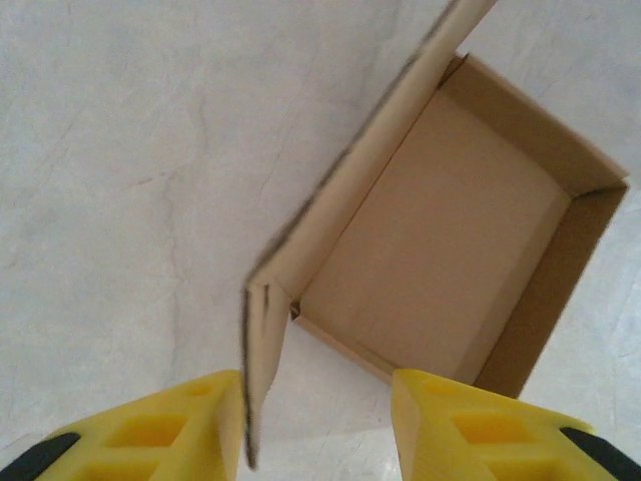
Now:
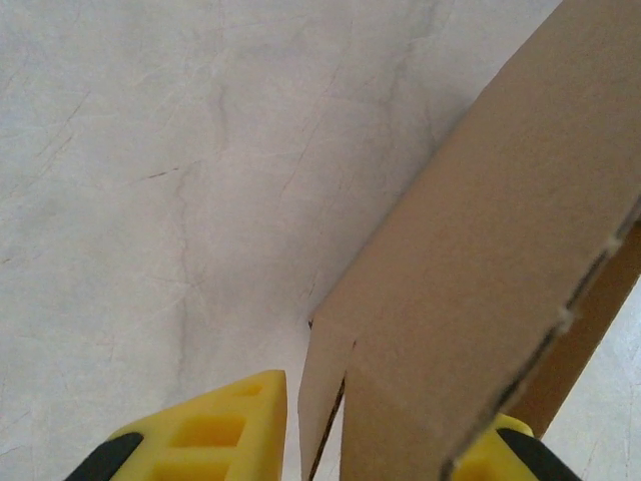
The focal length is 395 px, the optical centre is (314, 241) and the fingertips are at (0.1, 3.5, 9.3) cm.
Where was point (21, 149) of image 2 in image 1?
[22, 164]
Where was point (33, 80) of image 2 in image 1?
[31, 103]
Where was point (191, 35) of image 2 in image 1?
[171, 53]
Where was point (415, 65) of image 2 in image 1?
[381, 66]
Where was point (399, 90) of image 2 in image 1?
[367, 90]
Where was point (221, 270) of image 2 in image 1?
[208, 264]
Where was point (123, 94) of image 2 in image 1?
[111, 110]
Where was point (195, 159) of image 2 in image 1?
[179, 165]
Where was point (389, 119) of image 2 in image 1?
[358, 117]
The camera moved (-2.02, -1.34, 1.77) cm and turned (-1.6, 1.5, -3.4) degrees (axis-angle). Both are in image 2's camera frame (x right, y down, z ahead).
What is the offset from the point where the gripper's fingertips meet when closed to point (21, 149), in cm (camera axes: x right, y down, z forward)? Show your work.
Match in image 1: (22, 164)
Lens distortion: small
Corrected for the turn = (22, 164) rotated by (1.6, -1.5, 3.4) degrees = (9, 133)
Disparity in y = 133 - 149 = -16 px
Pixels from centre = 133 - 241 = -108 px
Depth = (focal length × move down - pixels from centre × move ahead) / disparity = (395 × (-1.34) - (-108) × 1.77) / (-16) = (-529.3 - (-191.16)) / (-16) = -338.14 / (-16) = 21.1 cm
Right of the camera ≈ -15.9 cm
Down from the camera ≈ -5.0 cm
From the fingertips = (right, down, depth) - fingertips = (-15.9, -5.0, 21.1) - (0.1, 3.5, 9.3) = (-16.0, -8.5, 11.8) cm
Between the fingers? no
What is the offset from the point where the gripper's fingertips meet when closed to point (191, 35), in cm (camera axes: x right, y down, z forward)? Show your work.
Match in image 1: (171, 53)
Lens distortion: small
Corrected for the turn = (171, 53) rotated by (1.6, -1.5, 3.4) degrees = (169, 29)
Disparity in x = 169 - 191 = -22 px
Pixels from centre = 169 - 314 = -145 px
Depth = (focal length × move right - pixels from centre × move ahead) / disparity = (395 × (-2.02) - (-145) × 1.77) / (-22) = (-797.9 - (-256.65)) / (-22) = -541.25 / (-22) = 24.6 cm
Right of the camera ≈ -7.8 cm
Down from the camera ≈ -13.0 cm
From the fingertips = (right, down, depth) - fingertips = (-7.8, -13.0, 24.6) - (0.1, 3.5, 9.3) = (-7.9, -16.5, 15.3) cm
Between the fingers? no
